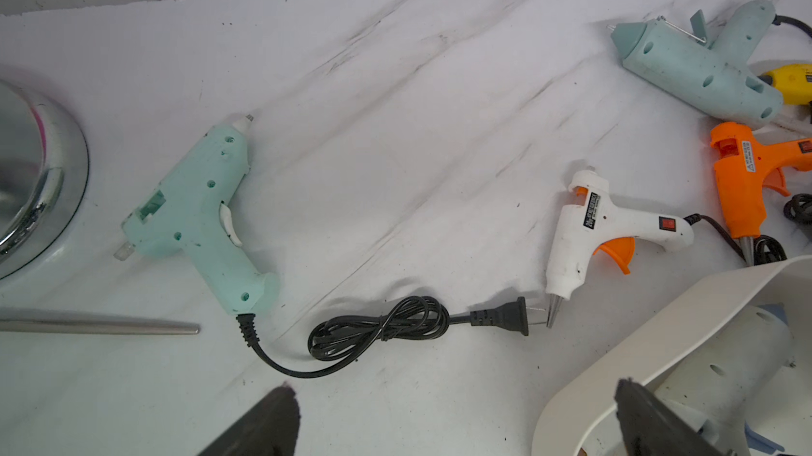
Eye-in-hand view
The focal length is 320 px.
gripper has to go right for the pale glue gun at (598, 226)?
Yes
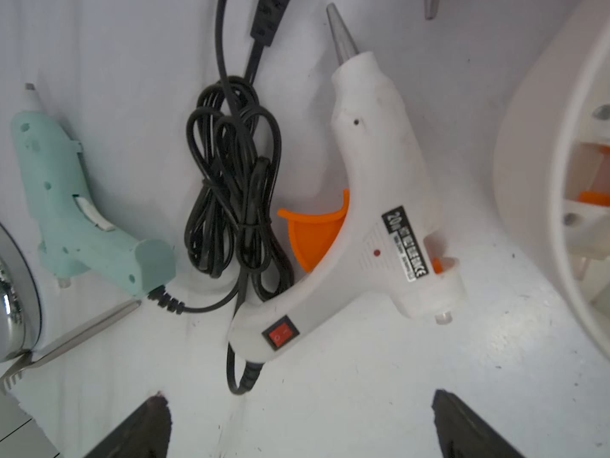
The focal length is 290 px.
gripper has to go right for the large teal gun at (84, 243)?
No
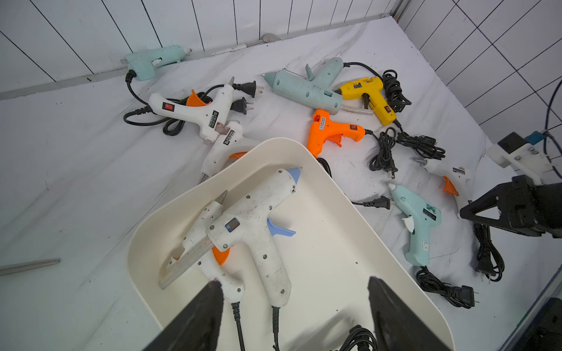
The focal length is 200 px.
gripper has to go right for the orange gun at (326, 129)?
Yes
